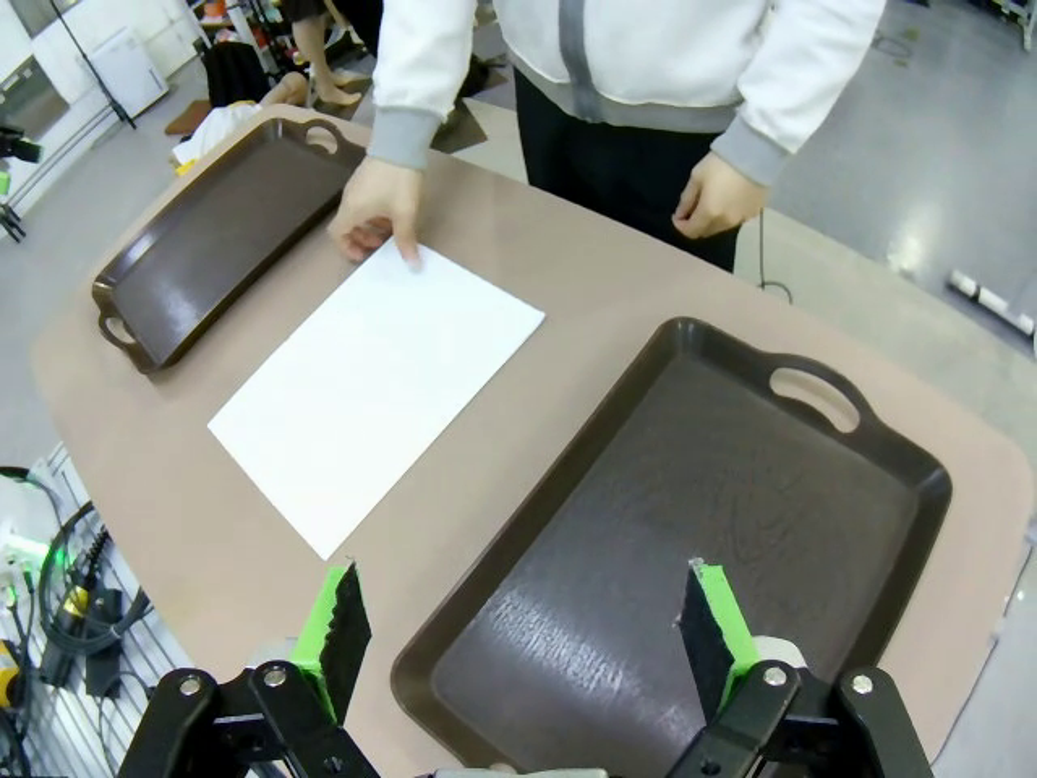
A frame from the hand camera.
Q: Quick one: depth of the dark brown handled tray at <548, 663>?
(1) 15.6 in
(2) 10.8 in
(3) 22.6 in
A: 1
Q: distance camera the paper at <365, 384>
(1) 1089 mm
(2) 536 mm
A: 2
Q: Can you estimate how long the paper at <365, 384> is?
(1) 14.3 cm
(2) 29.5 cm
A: 2
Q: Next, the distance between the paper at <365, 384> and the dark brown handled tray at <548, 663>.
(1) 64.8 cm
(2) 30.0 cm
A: 2
